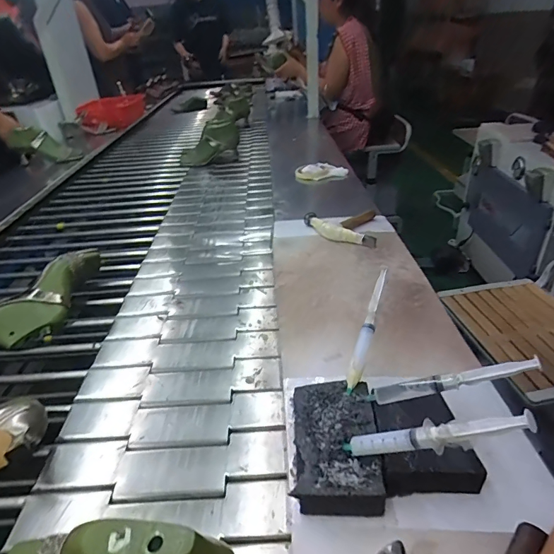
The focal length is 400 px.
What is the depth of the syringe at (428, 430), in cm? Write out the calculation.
Endpoints: (343, 447), (537, 426)
Actual size ≈ 16.0 cm
Size in pixels = √((537 − 343)² + (447 − 426)²) = 195 px
Depth = focal length × actual size ÷ size in pixels = 400 × 16.0 ÷ 195 = 32.8 cm
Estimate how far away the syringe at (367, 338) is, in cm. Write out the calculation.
Endpoints: (384, 268), (349, 394)
Actual size ≈ 15.4 cm
Size in pixels = √((384 − 349)² + (394 − 268)²) = 131 px
Depth = focal length × actual size ÷ size in pixels = 400 × 15.4 ÷ 131 = 47.0 cm
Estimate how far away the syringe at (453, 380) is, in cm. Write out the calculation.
Endpoints: (364, 399), (540, 362)
Actual size ≈ 17.7 cm
Size in pixels = √((540 − 364)² + (399 − 362)²) = 180 px
Depth = focal length × actual size ÷ size in pixels = 400 × 17.7 ÷ 180 = 39.3 cm
